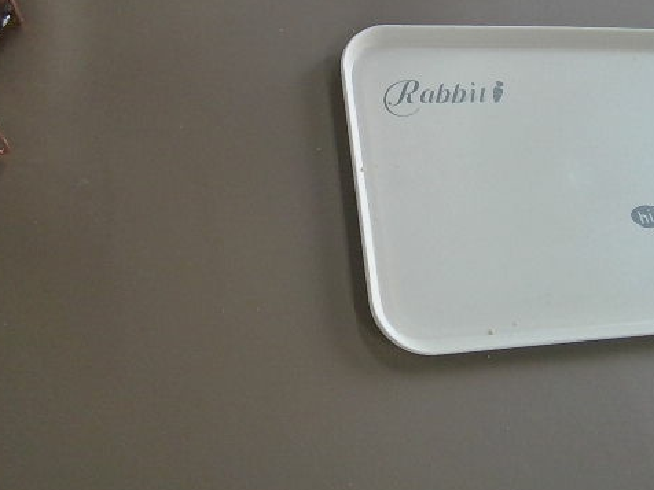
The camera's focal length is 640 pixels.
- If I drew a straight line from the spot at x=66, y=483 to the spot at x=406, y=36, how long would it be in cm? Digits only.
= 33.9
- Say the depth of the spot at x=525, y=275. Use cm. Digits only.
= 40.0
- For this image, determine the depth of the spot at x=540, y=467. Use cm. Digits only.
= 36.8
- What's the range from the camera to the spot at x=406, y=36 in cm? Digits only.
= 43.4
